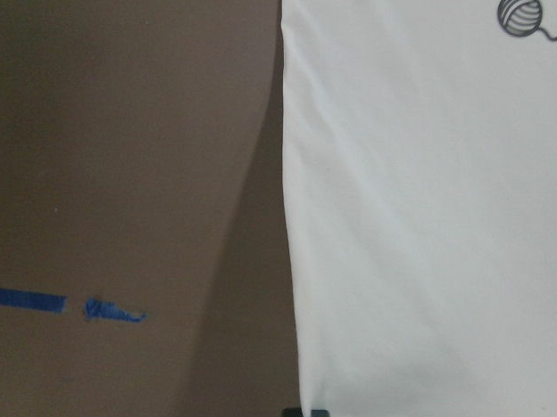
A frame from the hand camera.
As far as I can tell, point <548, 245> is 275 mm from the camera.
The estimated depth of point <148, 401> from the camera is 250 mm.
The distance between the lens and point <249, 210> is 260 mm.
distance from point <30, 329> to point <449, 320> is roughly 257 mm
The camera is separated from point <112, 59> by 256 mm.
